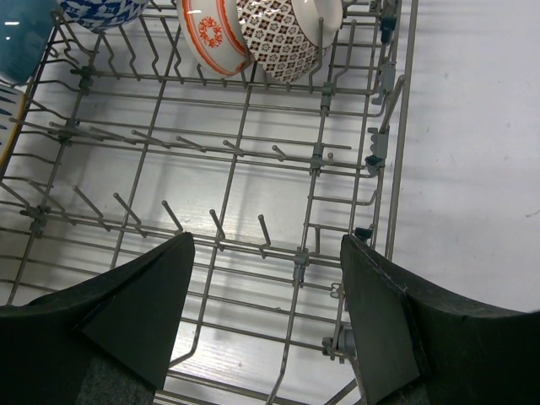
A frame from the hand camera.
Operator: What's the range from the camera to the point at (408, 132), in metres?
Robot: 0.377 metres
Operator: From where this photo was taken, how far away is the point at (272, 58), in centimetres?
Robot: 31.6 centimetres
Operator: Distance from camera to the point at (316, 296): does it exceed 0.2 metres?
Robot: yes
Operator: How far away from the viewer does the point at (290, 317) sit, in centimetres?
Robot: 32.8 centimetres
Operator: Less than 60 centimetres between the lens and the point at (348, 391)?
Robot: yes
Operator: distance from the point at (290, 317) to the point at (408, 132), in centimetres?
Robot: 24.2 centimetres
